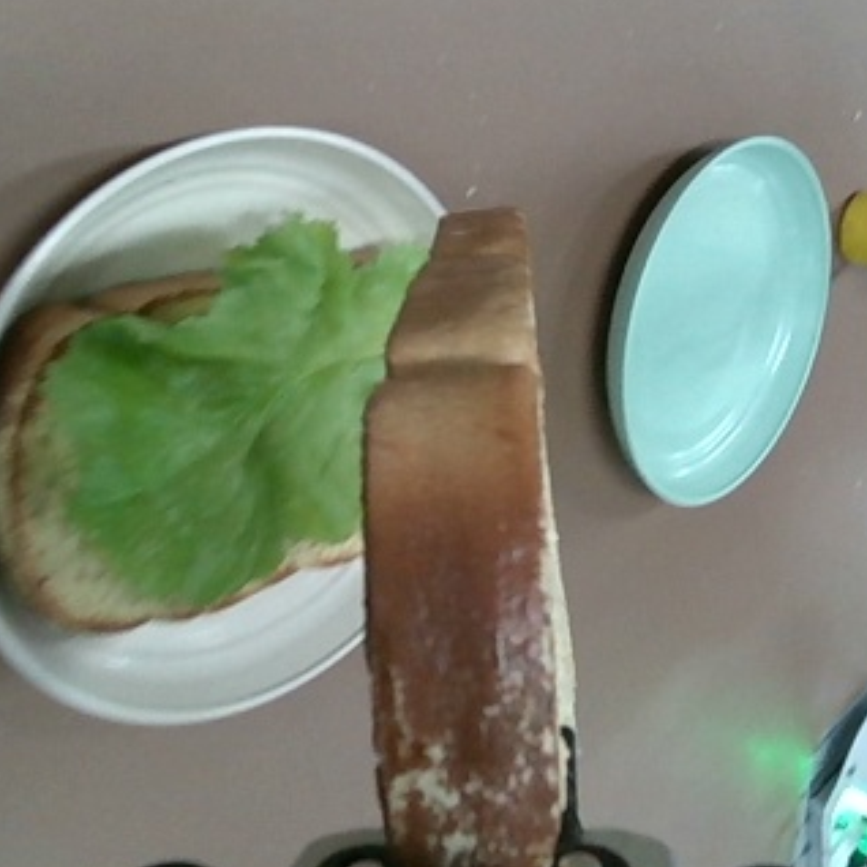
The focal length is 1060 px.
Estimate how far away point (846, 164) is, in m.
0.684
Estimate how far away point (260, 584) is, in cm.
36.6
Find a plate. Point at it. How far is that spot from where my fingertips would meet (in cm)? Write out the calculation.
Where the fingertips would meet: at (501, 787), depth ≈ 16.4 cm
Plate: at (718, 306), depth ≈ 59.5 cm
Ahead = object depth - fingertip depth = 59.5 - 16.4 = 43.1 cm
Right of the fingertips ≈ 9.5 cm
Down from the fingertips ≈ -10.8 cm
Distance = √(ahead² + right² + down²) = √(43.1² + 9.5² + (-10.8)²) = 45.4 cm
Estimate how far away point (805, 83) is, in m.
0.619
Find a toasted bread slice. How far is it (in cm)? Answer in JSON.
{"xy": [53, 565], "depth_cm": 30.7}
